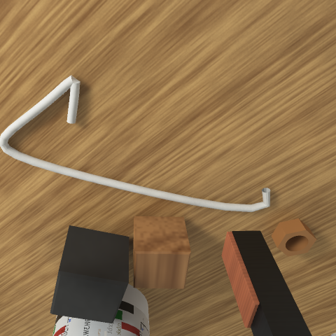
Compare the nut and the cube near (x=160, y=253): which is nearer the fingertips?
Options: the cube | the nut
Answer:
the cube
